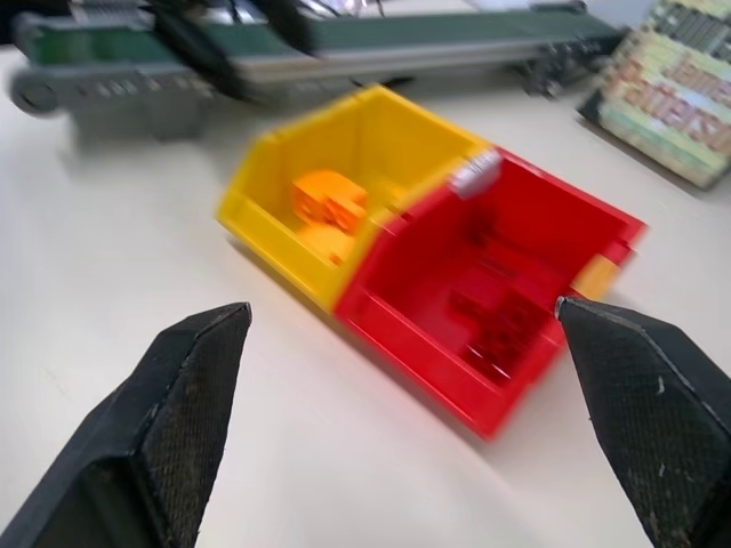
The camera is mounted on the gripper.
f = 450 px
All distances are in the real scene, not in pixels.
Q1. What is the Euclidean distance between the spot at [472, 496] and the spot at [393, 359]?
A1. It comes to 3.2 inches.

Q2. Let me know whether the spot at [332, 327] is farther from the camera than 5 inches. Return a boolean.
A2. true

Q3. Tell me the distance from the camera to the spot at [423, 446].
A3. I'd estimate 9.7 inches.

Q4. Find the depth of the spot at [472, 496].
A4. It's about 9.1 inches away.

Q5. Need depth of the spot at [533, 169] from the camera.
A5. It's 12.3 inches away.

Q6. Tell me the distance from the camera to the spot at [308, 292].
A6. 10.8 inches from the camera.

